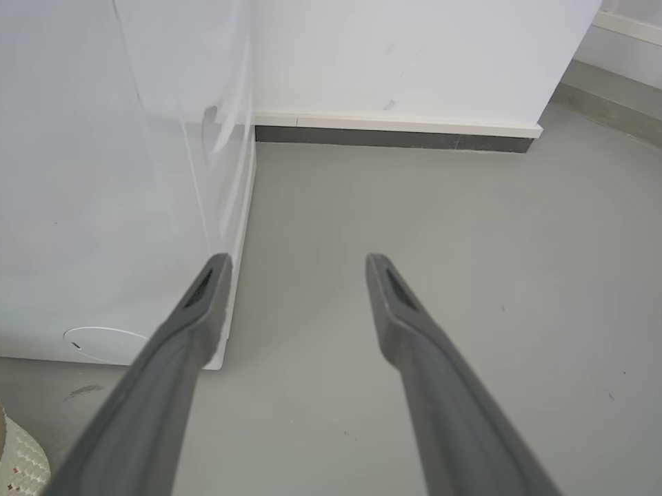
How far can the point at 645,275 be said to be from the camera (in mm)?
662

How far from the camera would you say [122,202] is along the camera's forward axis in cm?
20.5

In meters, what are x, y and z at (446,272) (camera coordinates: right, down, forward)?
(0.198, 0.042, 0.619)

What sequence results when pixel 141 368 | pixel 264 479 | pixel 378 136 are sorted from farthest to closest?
1. pixel 378 136
2. pixel 264 479
3. pixel 141 368

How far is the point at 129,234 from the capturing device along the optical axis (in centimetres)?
22.8

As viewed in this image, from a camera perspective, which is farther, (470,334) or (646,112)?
(646,112)

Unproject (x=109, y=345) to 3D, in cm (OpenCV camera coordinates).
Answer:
(-25.4, 11.3, 36.5)

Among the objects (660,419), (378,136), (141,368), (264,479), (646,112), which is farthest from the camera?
(646,112)

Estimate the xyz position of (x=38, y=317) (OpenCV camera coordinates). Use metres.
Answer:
(-0.299, 0.072, 0.314)

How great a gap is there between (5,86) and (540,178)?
3.121 ft

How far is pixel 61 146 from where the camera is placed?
0.564 ft

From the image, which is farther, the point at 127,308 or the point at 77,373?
the point at 77,373

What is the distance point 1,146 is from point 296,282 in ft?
1.438

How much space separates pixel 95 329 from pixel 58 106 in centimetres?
26.4

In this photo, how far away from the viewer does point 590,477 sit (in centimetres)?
42.5

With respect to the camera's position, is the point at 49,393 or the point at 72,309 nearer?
the point at 72,309

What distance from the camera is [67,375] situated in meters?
0.417

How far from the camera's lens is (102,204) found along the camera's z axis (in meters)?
0.205

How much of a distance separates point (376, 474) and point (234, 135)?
459 millimetres

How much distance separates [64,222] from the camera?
0.215 m

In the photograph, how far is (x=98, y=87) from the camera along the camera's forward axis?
15.0 centimetres

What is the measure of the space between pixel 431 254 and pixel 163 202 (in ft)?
1.715

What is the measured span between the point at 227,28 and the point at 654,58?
4.644 ft
